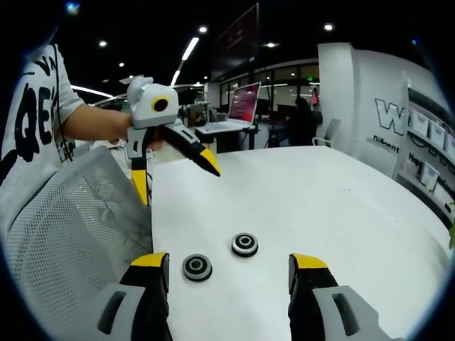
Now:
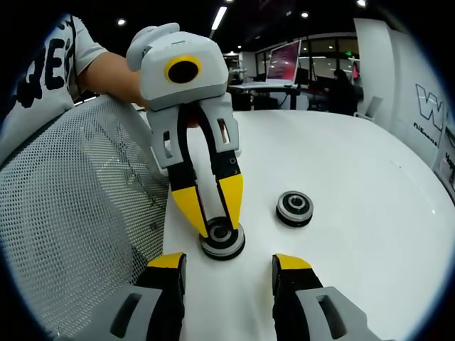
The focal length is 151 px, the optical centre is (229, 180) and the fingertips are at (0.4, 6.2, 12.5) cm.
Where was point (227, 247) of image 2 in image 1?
[200, 273]
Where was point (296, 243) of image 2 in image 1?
[248, 268]
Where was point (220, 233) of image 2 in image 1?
[195, 264]
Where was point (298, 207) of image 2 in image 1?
[247, 244]
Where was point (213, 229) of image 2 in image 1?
[191, 261]
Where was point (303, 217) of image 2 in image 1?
[251, 250]
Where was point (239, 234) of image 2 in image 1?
[208, 263]
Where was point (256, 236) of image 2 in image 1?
[219, 264]
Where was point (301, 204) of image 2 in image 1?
[248, 242]
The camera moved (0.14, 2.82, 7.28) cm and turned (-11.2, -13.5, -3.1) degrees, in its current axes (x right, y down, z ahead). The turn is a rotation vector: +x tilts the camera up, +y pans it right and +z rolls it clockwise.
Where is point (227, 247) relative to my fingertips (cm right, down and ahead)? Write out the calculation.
Same point in image 1: (200, 273)
Lens distortion: too large to triangulate
Estimated depth ~ 12.3 cm
Right of the camera ~ -0.2 cm
Down from the camera ~ 5.9 cm
Offset = (right, down, depth) - fingertips = (-0.2, 5.9, 12.3) - (0.4, 6.2, 12.5) = (-0.6, -0.3, -0.2) cm
Between the fingers? yes
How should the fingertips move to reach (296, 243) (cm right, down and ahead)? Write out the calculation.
Same point in image 1: (248, 268)
Lens distortion: too large to triangulate
Estimated depth ~ 13.3 cm
Right of the camera ~ 6.9 cm
Down from the camera ~ 6.4 cm
Offset = (right, down, depth) - fingertips = (6.9, 6.4, 13.3) - (0.4, 6.2, 12.5) = (6.5, 0.2, 0.8) cm
Between the fingers? no
